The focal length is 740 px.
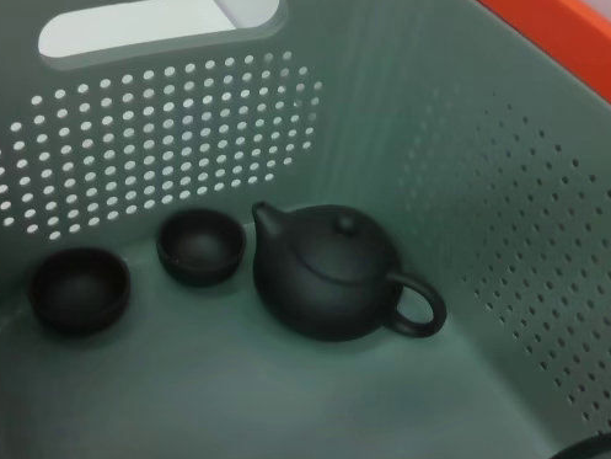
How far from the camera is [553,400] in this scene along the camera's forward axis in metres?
0.383

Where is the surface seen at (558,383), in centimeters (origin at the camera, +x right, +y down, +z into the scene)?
(12.8, 7.8, 37.7)

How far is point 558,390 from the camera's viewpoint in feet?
1.241

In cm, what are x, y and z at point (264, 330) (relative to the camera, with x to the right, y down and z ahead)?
(-2.2, 5.5, 41.0)

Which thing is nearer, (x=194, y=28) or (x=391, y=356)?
(x=391, y=356)

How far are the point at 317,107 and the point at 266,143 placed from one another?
0.117ft

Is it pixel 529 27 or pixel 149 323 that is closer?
pixel 529 27

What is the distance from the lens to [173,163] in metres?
0.397

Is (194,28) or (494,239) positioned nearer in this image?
(494,239)

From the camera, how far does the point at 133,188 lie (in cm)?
39.5

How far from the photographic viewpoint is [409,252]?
1.489ft

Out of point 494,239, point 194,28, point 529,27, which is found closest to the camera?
point 529,27

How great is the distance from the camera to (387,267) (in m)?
0.405

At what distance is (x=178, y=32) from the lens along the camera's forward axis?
575 mm

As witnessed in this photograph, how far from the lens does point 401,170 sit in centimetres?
43.6

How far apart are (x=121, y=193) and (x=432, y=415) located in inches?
7.87

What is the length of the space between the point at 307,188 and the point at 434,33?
0.133 metres

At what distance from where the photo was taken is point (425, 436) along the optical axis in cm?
38.2

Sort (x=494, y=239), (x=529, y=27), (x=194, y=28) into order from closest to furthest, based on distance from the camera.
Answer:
(x=529, y=27)
(x=494, y=239)
(x=194, y=28)

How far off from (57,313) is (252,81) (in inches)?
6.08

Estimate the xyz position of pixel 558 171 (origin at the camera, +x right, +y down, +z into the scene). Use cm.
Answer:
(11.5, -2.6, 33.8)

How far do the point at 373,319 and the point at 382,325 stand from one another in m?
0.017
